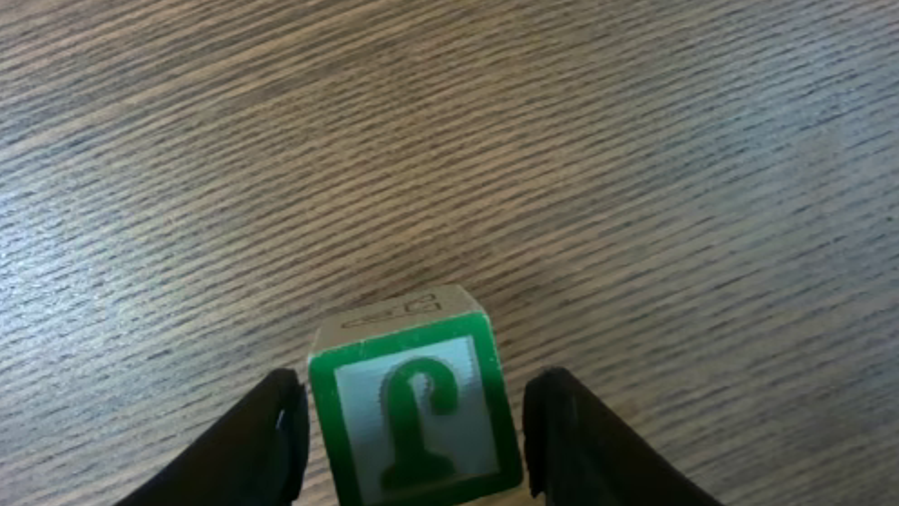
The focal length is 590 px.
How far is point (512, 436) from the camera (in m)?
0.09
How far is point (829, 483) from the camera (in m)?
0.13
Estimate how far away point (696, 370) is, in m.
0.13
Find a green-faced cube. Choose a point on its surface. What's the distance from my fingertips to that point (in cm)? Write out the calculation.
Where the fingertips would meet: at (421, 400), depth ≈ 9.5 cm
Green-faced cube: at (401, 363), depth ≈ 9.1 cm
Ahead = object depth − fingertip depth = 9.1 − 9.5 = -0.4 cm
Right of the fingertips ≈ -0.3 cm
Down from the fingertips ≈ -0.7 cm
Total distance = √(ahead² + right² + down²) = √((-0.4)² + (-0.3)² + (-0.7)²) = 0.9 cm
